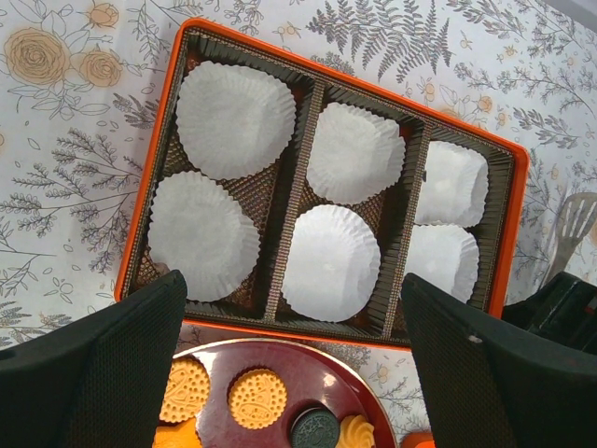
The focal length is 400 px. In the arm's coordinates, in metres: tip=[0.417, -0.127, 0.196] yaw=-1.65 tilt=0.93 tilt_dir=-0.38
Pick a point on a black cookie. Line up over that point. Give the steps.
Black cookie: pixel (316, 425)
Where the gripper would land: (217, 251)
Error right in the picture: about 0.087 m
Error up in the picture: about -0.152 m
Picture right, in the arm's axes = (cos(yaw), sin(yaw)) = (cos(-1.65), sin(-1.65)) = (-0.079, -0.997)
Picture up, in the arm's axes = (-sin(yaw), cos(yaw)) = (0.997, -0.079)
Move = error right * picture right + error up * picture up = 0.087 * (-0.079, -0.997) + (-0.152) * (0.997, -0.079) = (-0.158, -0.075) m
Goal = tip + move = (0.417, -0.127) + (-0.158, -0.075) = (0.259, -0.202) m
Distance to move = sqrt((-0.158)^2 + (-0.075)^2) = 0.175 m
Already lined up (within 0.02 m)? 0.175 >= 0.02, so no
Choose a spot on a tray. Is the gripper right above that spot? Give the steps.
Tray: pixel (322, 382)
Where the gripper would land: (217, 251)
Error right in the picture: about 0.097 m
Error up in the picture: about -0.121 m
Picture right, in the arm's axes = (cos(yaw), sin(yaw)) = (cos(-1.65), sin(-1.65)) = (-0.079, -0.997)
Picture up, in the arm's axes = (-sin(yaw), cos(yaw)) = (0.997, -0.079)
Move = error right * picture right + error up * picture up = 0.097 * (-0.079, -0.997) + (-0.121) * (0.997, -0.079) = (-0.128, -0.087) m
Goal = tip + move = (0.417, -0.127) + (-0.128, -0.087) = (0.289, -0.214) m
Distance to move = sqrt((-0.128)^2 + (-0.087)^2) = 0.155 m
Lined up (within 0.02 m)? 0.155 >= 0.02, so no
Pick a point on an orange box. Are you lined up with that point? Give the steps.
Orange box: pixel (274, 196)
Where the gripper would land: (217, 251)
Error right in the picture: about 0.047 m
Error up in the picture: about 0.044 m
Picture right, in the arm's axes = (cos(yaw), sin(yaw)) = (cos(-1.65), sin(-1.65)) = (-0.079, -0.997)
Picture up, in the arm's axes = (-sin(yaw), cos(yaw)) = (0.997, -0.079)
Move = error right * picture right + error up * picture up = 0.047 * (-0.079, -0.997) + 0.044 * (0.997, -0.079) = (0.040, -0.050) m
Goal = tip + move = (0.417, -0.127) + (0.040, -0.050) = (0.457, -0.177) m
Distance to move = sqrt(0.040^2 + (-0.050)^2) = 0.064 m
Lined up (within 0.02 m)? 0.064 >= 0.02, so no
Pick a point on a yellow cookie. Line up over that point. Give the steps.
Yellow cookie: pixel (258, 392)
Where the gripper would land: (217, 251)
Error right in the picture: about 0.035 m
Error up in the picture: about -0.117 m
Picture right, in the arm's axes = (cos(yaw), sin(yaw)) = (cos(-1.65), sin(-1.65)) = (-0.079, -0.997)
Picture up, in the arm's axes = (-sin(yaw), cos(yaw)) = (0.997, -0.079)
Move = error right * picture right + error up * picture up = 0.035 * (-0.079, -0.997) + (-0.117) * (0.997, -0.079) = (-0.119, -0.026) m
Goal = tip + move = (0.417, -0.127) + (-0.119, -0.026) = (0.298, -0.153) m
Distance to move = sqrt((-0.119)^2 + (-0.026)^2) = 0.122 m
Already lined up (within 0.02 m)? 0.122 >= 0.02, so no
